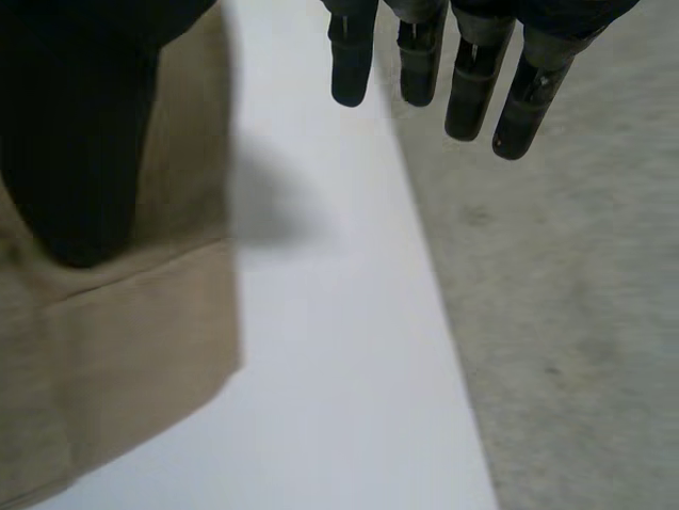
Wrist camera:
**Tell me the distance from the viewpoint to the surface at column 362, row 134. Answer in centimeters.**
Estimated at 46.9 centimeters.

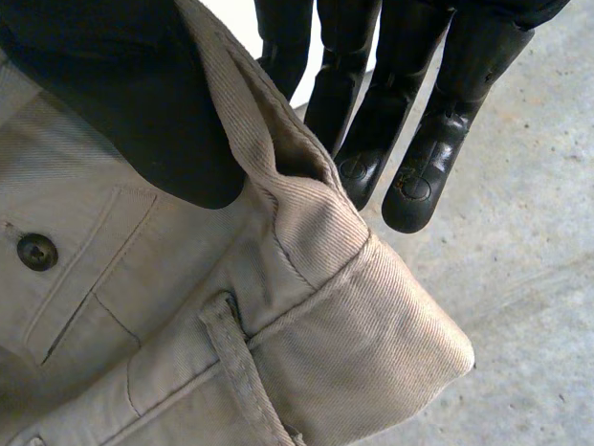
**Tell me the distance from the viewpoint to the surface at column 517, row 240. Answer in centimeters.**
Estimated at 66.5 centimeters.

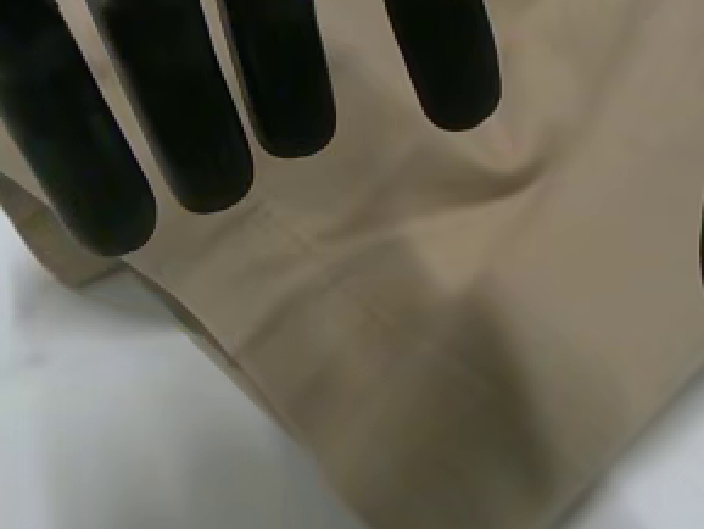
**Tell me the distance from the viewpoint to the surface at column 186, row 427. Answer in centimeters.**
Estimated at 22.9 centimeters.

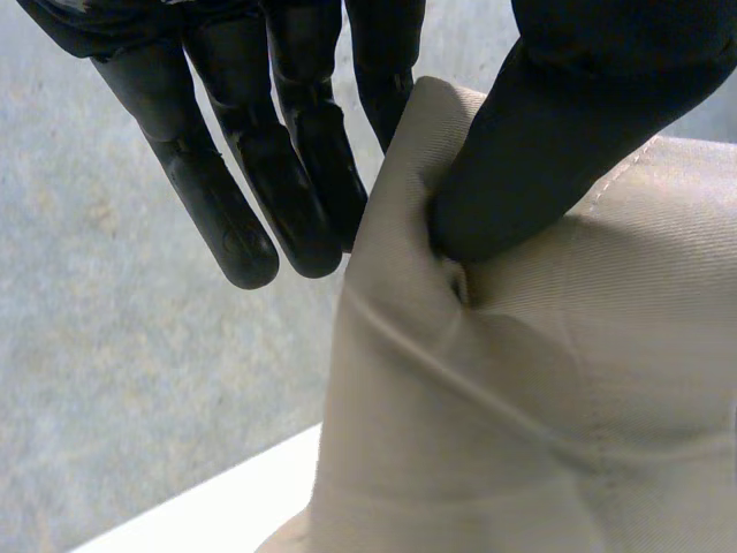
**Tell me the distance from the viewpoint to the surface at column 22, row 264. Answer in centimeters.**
Estimated at 57.9 centimeters.

